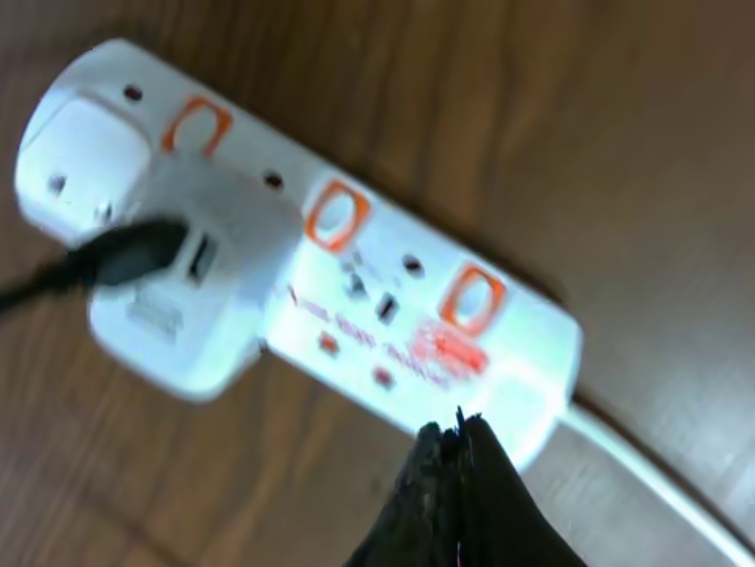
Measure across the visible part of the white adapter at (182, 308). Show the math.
Real span: about 6.6 cm
Opposite edges: (156, 383), (230, 173)
Span in the image = sqrt((230 - 156)^2 + (383 - 173)^2) = 223 px
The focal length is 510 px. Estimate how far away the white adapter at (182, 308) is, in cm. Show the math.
Distance from the camera = focal length * real span / span in the image = 510 * 6.6 / 223 = 15.1 cm
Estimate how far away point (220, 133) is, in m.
0.169
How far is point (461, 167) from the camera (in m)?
0.187
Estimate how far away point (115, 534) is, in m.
0.229
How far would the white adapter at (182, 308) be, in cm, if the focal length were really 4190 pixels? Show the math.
Distance from the camera = focal length * real span / span in the image = 4190 * 6.6 / 223 = 124.0 cm
